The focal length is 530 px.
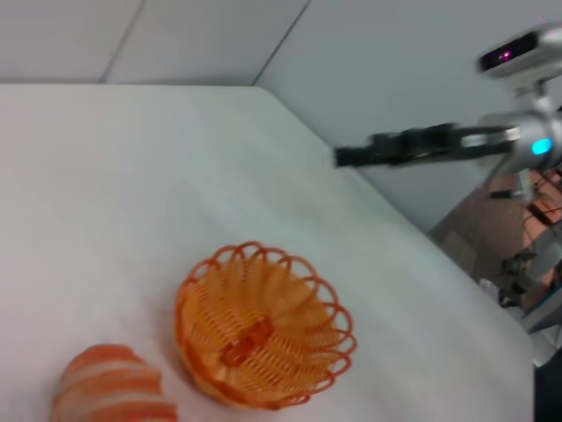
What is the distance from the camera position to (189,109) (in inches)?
25.69

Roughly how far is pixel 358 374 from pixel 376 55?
20.22 inches

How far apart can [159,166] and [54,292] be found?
0.675 feet

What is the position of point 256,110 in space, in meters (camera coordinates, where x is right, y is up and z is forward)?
(-0.027, 0.153, 0.794)

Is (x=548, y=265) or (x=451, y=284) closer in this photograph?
(x=451, y=284)

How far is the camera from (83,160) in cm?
45.1

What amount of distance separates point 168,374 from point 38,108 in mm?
265

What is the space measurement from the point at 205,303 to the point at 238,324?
0.110 feet

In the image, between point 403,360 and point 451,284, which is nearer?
point 403,360

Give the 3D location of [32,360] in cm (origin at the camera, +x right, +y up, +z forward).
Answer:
(-13.1, -8.0, 29.3)

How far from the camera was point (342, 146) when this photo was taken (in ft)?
2.863

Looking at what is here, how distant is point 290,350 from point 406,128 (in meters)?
0.516

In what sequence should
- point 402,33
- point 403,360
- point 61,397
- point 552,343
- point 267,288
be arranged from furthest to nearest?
point 552,343
point 402,33
point 403,360
point 267,288
point 61,397

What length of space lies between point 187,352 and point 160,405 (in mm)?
50

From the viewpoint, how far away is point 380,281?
62.9cm

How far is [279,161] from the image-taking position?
0.708 metres

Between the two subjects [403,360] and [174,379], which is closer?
[174,379]

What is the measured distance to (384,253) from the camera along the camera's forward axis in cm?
69.6

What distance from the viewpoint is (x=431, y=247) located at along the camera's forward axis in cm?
82.6

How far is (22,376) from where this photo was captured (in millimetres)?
282

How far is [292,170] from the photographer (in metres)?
0.712

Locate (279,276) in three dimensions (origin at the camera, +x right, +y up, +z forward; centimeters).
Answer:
(0.4, -5.1, 42.8)

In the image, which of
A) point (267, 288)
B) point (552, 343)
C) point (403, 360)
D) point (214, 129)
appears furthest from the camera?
point (552, 343)
